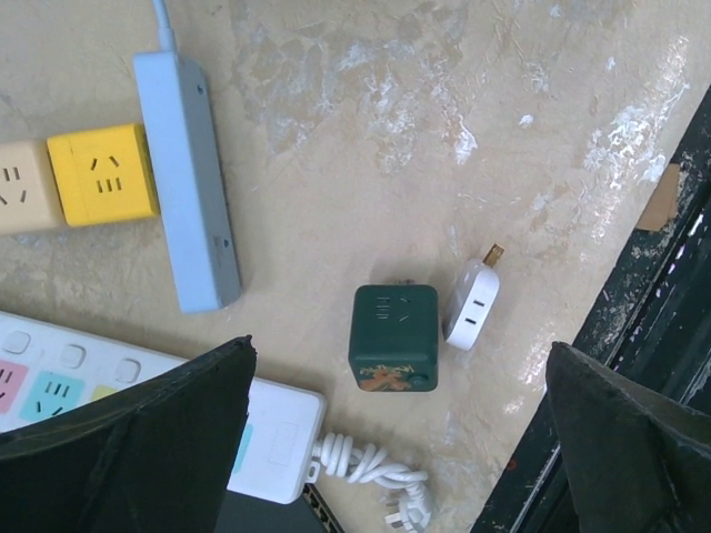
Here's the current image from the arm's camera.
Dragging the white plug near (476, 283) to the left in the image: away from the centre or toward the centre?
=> Toward the centre.
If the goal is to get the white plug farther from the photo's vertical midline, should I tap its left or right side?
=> Left.
